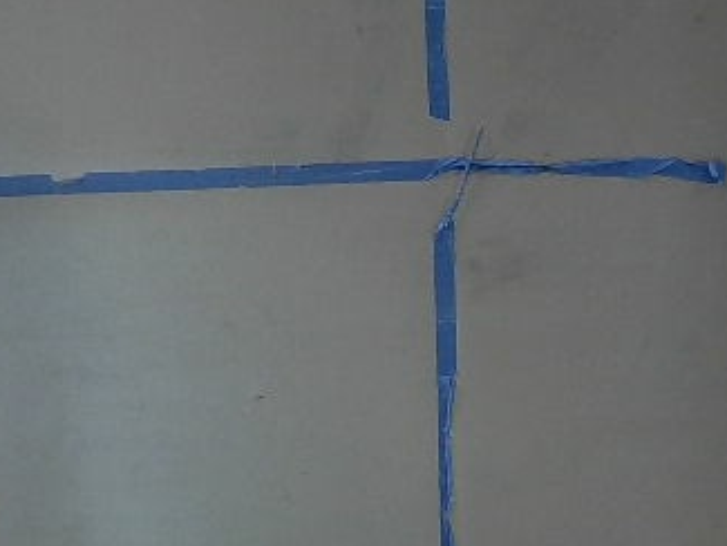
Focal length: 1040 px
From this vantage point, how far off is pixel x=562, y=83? 492 mm
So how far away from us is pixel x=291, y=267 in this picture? 506 mm
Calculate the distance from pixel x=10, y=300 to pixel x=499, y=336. 241 mm
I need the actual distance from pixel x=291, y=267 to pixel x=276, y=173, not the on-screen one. 46 mm
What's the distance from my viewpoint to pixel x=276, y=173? 501 mm
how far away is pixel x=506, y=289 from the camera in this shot 504 mm
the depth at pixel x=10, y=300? 511 mm
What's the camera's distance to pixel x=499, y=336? 507 mm
